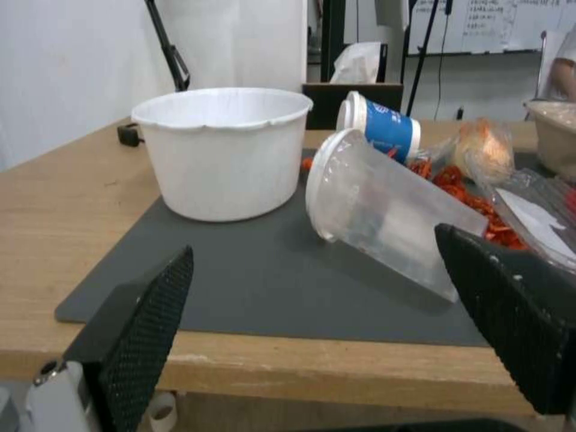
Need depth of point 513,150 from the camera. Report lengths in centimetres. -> about 56.7 cm
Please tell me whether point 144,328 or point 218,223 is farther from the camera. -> point 218,223
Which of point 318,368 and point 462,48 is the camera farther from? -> point 462,48
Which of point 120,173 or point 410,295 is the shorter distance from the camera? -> point 410,295
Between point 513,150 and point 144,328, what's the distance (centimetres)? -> about 68.7 cm
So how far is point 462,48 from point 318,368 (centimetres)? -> about 270.7 cm
